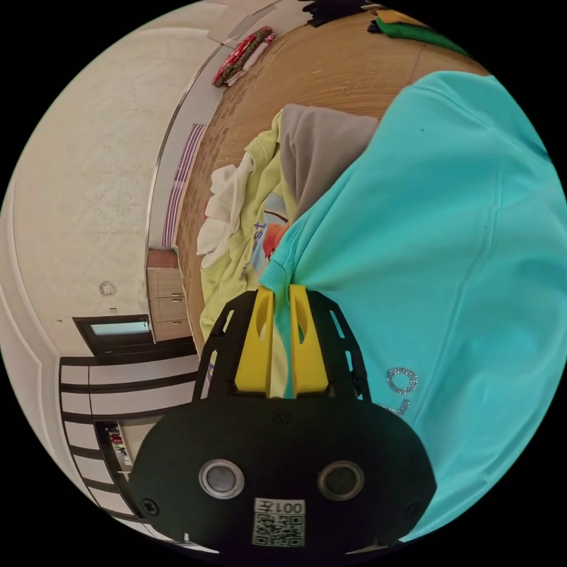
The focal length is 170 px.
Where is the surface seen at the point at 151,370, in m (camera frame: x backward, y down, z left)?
(-2.091, 1.422, 2.334)

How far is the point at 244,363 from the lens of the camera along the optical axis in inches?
2.73

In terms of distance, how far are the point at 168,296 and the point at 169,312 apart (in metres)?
0.24

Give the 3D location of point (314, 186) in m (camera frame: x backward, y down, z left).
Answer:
(-0.129, -0.090, -0.026)

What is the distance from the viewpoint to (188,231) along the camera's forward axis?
1.02 meters

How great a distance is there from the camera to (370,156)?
0.267 feet

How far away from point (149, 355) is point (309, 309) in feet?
11.37

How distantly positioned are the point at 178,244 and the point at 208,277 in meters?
1.45

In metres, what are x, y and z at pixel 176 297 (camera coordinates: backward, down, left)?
(-1.612, 0.102, 1.220)

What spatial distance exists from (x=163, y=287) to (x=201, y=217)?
1192mm

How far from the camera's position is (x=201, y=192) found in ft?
2.55

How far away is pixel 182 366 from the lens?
2.49 m

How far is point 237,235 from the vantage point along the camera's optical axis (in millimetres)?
276

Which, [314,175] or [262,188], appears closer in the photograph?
[314,175]

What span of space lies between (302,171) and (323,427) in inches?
7.55

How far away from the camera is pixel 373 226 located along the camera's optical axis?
0.10 metres

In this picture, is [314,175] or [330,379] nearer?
[330,379]

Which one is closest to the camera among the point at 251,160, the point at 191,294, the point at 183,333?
the point at 251,160

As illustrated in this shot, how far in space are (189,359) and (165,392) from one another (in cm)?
82.1

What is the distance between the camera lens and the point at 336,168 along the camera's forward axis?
11.5cm

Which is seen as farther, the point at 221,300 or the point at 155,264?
the point at 155,264

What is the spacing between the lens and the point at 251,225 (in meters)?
0.27

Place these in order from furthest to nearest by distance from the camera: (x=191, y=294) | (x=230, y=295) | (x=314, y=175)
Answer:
(x=191, y=294)
(x=230, y=295)
(x=314, y=175)
